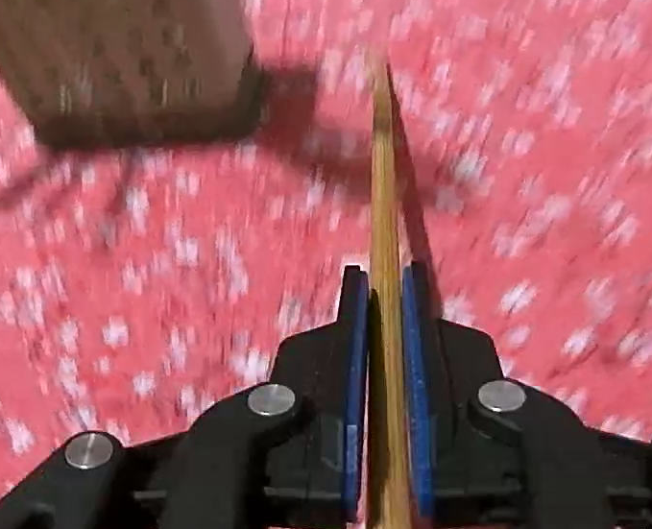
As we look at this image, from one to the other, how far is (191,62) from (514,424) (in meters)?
0.21

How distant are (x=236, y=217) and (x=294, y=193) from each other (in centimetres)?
2.5

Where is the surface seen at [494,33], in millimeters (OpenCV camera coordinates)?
(87, -119, 282)

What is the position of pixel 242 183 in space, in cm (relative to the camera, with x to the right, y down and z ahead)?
(-3.5, -3.3, 24.7)

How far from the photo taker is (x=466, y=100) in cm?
25.5

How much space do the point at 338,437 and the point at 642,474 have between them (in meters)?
0.04

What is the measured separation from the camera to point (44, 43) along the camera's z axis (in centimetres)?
22.9

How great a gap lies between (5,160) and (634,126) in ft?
1.04

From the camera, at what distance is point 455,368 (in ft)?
0.30

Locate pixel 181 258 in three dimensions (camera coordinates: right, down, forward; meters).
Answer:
(-0.056, -0.001, 0.228)

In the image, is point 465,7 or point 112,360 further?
point 465,7

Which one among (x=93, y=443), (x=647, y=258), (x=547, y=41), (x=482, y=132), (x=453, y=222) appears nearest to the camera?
(x=93, y=443)

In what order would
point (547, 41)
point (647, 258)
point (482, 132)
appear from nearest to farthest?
point (647, 258) → point (482, 132) → point (547, 41)

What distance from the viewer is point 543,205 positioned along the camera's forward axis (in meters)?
0.21

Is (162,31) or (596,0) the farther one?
(596,0)

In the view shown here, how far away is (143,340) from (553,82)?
0.21 metres

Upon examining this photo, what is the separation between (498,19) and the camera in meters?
0.29

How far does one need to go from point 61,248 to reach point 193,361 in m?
0.09

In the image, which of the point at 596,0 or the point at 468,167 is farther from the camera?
the point at 596,0

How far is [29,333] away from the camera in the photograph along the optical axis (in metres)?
0.22

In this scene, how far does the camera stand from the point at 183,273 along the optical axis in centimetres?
22.3

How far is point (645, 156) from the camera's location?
0.22 m

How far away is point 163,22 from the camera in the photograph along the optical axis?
0.21 m
